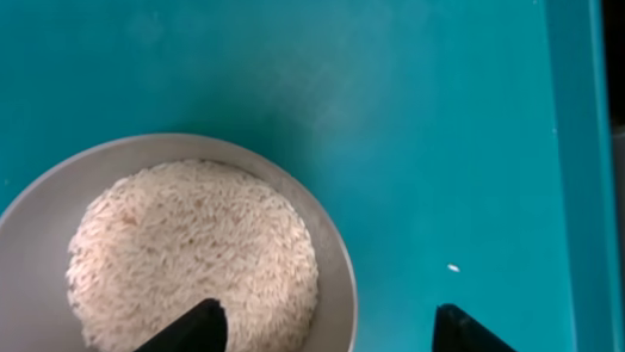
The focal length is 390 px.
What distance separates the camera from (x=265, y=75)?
0.170 m

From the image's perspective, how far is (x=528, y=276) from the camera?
190 millimetres

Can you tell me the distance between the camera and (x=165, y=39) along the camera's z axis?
0.165 metres

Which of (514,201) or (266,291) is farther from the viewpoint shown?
(514,201)

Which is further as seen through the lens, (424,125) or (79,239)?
(424,125)

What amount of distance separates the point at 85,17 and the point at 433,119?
0.506 feet

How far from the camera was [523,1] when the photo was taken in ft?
0.581

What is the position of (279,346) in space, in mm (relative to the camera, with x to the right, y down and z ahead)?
(-13, 68, 153)

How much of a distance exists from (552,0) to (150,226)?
7.96 inches

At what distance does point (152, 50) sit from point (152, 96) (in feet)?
0.061

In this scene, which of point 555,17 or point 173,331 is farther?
point 555,17

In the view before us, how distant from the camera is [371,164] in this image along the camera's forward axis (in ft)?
0.583

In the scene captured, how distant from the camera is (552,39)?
179mm

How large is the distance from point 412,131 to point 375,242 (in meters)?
0.055

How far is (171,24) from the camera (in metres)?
0.165

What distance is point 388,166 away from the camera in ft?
0.585

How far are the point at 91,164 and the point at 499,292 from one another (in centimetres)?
18.7

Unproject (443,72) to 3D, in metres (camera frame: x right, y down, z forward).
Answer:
(0.060, -0.048, 0.177)

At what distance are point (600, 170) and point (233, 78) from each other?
0.176 meters

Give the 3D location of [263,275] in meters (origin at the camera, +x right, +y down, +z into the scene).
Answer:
(-0.019, 0.039, 0.152)

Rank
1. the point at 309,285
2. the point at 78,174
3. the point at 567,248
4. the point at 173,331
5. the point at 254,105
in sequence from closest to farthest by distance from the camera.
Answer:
the point at 173,331 < the point at 78,174 < the point at 309,285 < the point at 254,105 < the point at 567,248

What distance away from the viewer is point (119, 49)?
164 mm

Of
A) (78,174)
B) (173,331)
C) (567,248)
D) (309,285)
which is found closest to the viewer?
(173,331)
